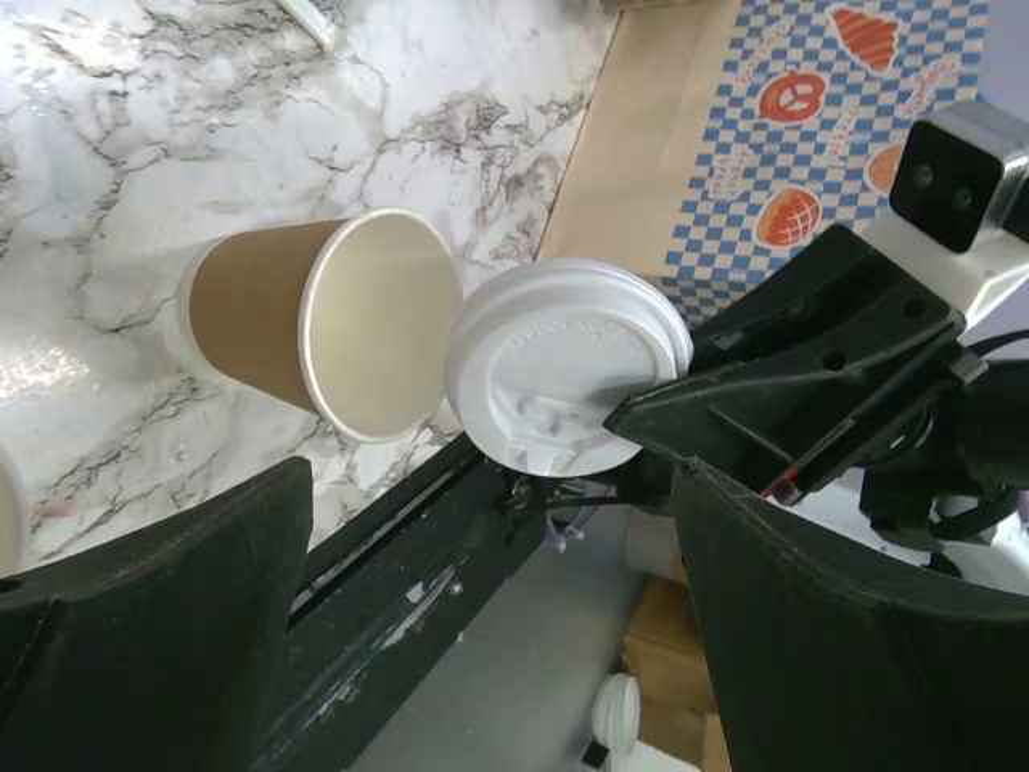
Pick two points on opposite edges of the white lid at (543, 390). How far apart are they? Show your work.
Physical size ≈ 8.2 cm
Edge pixels: (501, 462), (616, 268)
Apparent size = √((616 − 501)² + (462 − 268)²) = 226 px
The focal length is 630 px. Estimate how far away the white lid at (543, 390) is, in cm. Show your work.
Distance from the camera = focal length × physical size ÷ apparent size = 630 × 8.2 ÷ 226 = 22.9 cm
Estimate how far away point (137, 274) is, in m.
0.242
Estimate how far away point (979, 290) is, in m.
0.229
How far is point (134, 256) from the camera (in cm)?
24.0
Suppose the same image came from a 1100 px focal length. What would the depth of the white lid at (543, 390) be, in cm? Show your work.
Distance from the camera = focal length × physical size ÷ apparent size = 1100 × 8.2 ÷ 226 = 39.9 cm
